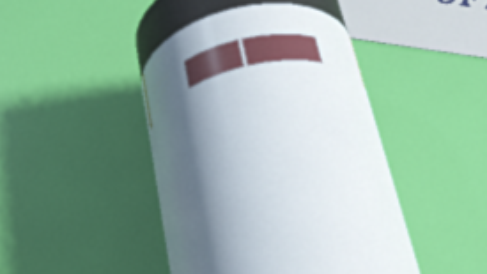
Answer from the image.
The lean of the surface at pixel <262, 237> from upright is 79°.
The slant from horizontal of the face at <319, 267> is 9°.
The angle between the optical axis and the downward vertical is 28°.
